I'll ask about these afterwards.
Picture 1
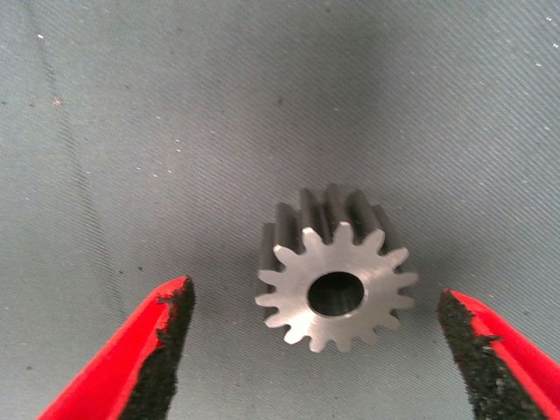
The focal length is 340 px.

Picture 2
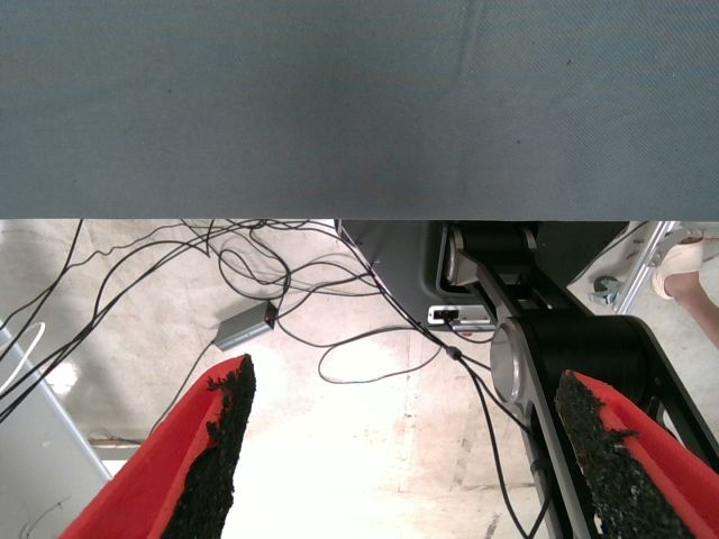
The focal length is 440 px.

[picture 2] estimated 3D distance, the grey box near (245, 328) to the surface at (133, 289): 385 millimeters.
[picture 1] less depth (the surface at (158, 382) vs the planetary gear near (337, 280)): The surface at (158, 382).
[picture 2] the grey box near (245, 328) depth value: 1390 millimeters.
